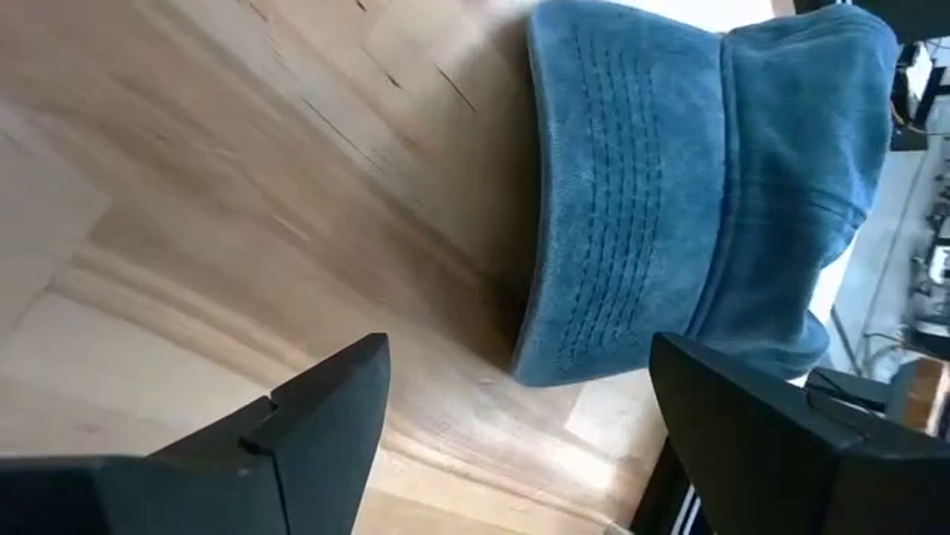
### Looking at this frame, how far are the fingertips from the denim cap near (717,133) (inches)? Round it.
Estimated at 4 inches.

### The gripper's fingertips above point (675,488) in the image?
Yes.

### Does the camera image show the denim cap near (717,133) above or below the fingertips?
The denim cap near (717,133) appears above the fingertips in the camera image.

